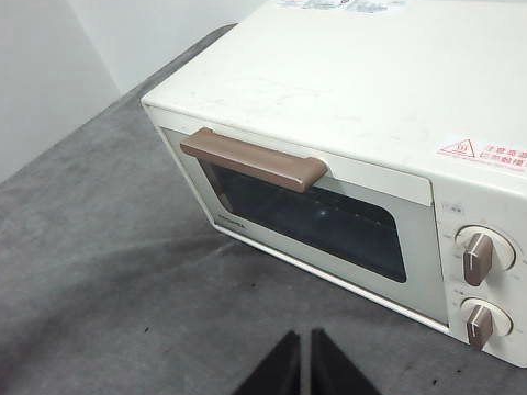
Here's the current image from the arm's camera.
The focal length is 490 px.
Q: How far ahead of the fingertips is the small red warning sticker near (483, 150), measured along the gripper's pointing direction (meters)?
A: 0.176 metres
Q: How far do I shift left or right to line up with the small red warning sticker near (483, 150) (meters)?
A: 0.103 metres to the right
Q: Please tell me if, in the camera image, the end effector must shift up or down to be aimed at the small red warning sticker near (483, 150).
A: up
